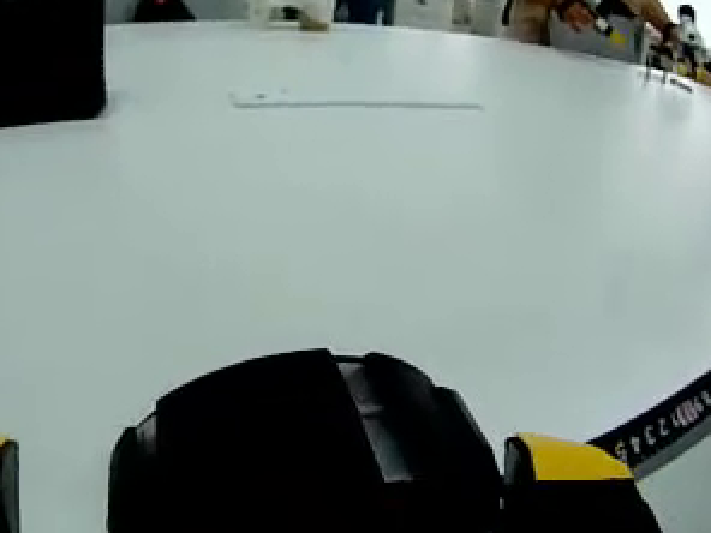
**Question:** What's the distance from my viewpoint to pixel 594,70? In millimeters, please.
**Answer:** 1090

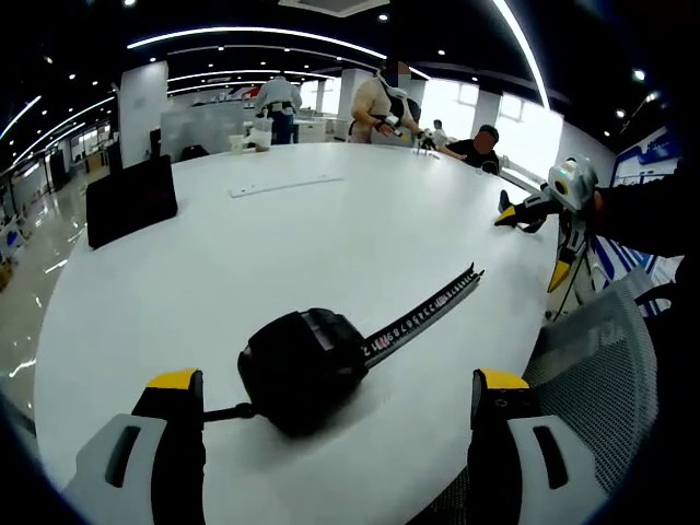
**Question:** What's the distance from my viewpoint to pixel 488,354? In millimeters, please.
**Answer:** 219

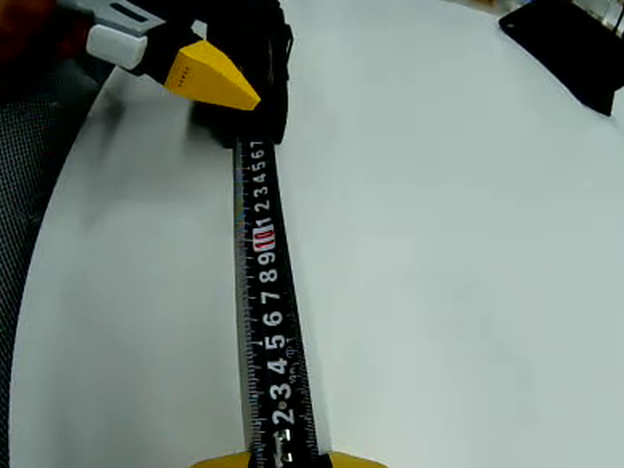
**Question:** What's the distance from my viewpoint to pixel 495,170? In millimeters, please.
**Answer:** 205

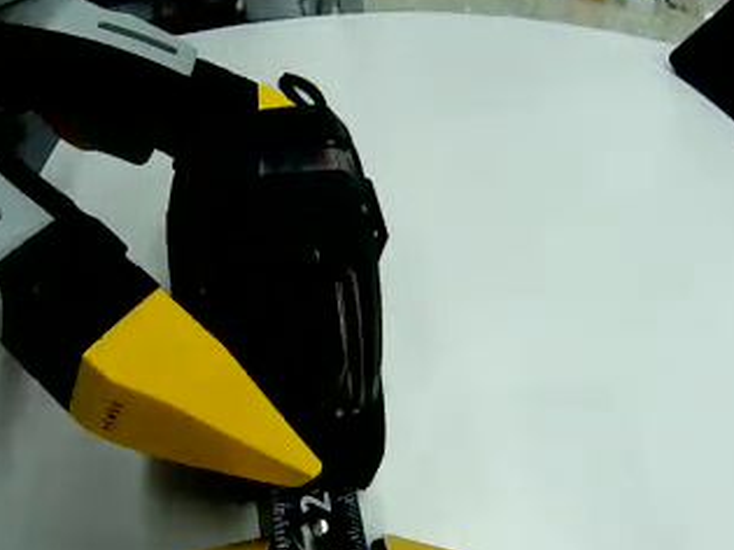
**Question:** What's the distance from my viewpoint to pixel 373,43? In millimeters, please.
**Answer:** 385

